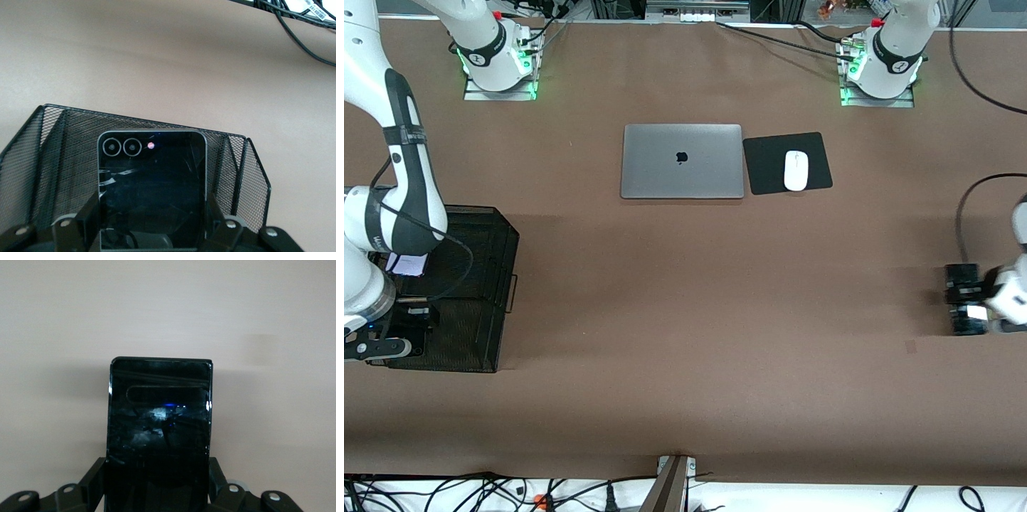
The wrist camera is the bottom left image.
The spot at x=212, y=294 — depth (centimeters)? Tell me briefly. Looks like 18.2 centimeters.
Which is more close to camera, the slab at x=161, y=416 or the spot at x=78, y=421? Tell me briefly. The slab at x=161, y=416, by the look of it.
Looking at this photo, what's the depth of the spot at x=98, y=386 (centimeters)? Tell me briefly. Close to 19.4 centimeters.
